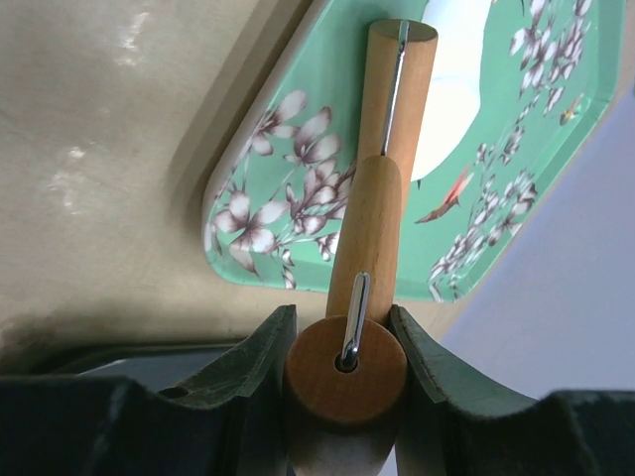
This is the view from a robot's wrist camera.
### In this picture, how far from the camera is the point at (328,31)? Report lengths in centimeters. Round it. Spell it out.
eighteen centimetres

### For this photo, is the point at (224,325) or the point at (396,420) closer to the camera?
the point at (396,420)

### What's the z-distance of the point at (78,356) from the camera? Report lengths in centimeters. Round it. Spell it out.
nineteen centimetres

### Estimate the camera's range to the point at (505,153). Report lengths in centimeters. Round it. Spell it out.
thirty-eight centimetres

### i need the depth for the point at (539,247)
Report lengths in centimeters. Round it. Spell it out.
sixty-four centimetres

